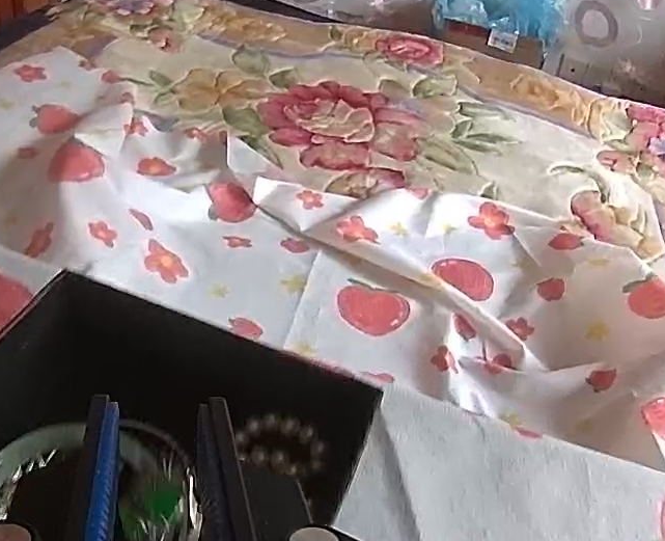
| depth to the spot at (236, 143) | 90 centimetres. |
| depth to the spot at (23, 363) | 21 centimetres. |
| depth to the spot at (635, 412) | 53 centimetres. |
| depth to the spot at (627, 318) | 66 centimetres. |
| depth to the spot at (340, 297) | 70 centimetres. |
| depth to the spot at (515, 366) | 65 centimetres. |
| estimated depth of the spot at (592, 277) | 73 centimetres. |
